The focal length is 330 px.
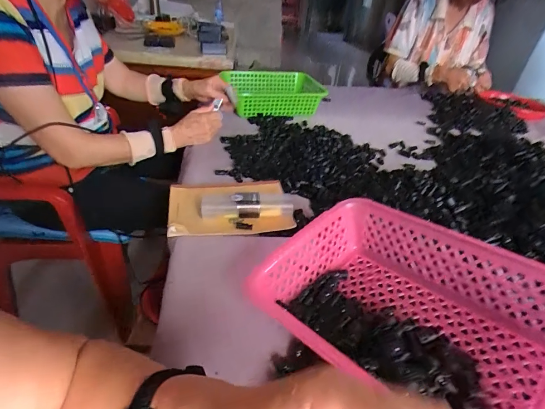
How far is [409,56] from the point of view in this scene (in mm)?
1273

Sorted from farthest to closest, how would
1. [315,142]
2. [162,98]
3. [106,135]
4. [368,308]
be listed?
[162,98] > [315,142] > [106,135] > [368,308]

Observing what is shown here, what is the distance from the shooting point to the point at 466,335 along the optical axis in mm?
364

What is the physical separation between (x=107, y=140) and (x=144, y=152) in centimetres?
8.3

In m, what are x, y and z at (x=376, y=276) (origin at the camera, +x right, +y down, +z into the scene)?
(0.141, 0.096, 0.447)

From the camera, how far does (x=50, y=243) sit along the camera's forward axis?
76.2cm

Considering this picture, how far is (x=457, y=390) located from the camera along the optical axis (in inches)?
11.85

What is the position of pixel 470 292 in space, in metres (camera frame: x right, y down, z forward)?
(0.231, 0.103, 0.387)

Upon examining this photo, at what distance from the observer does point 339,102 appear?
3.557ft

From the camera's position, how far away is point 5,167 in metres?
0.674

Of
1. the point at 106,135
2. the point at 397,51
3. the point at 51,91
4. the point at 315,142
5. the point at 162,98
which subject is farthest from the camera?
the point at 397,51

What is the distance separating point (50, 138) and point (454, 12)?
4.422 ft

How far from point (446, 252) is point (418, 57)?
3.771 feet

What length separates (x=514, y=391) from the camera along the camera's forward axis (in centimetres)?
31.4

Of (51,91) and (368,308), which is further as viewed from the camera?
(51,91)

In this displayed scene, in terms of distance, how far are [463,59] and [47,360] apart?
5.166ft

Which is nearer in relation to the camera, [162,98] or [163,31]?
[162,98]

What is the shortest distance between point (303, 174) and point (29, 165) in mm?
556

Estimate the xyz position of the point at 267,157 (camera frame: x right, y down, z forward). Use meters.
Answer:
(-0.012, -0.103, 0.738)

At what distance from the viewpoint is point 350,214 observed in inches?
18.33

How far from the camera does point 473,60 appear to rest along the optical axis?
4.422 ft

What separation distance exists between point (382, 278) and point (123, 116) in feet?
2.981

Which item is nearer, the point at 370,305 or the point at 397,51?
the point at 370,305
